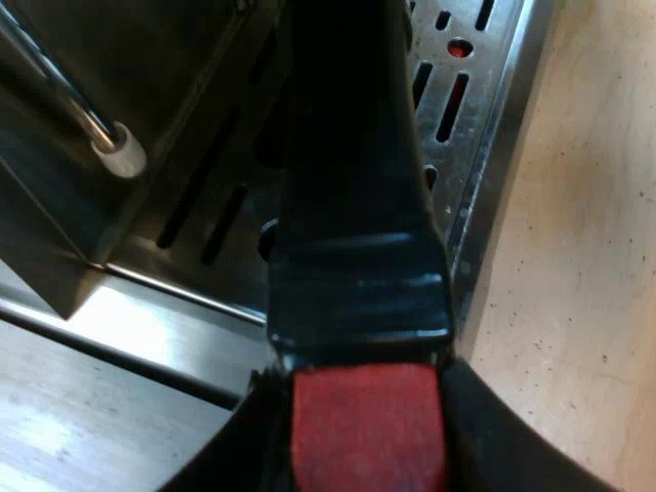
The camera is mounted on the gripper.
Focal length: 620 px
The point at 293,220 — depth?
9.1 cm.
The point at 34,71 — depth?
15.2 cm.
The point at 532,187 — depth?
29.7 cm.
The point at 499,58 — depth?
25.8 cm.
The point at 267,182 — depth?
22.7 cm.
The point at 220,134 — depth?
23.5 cm.
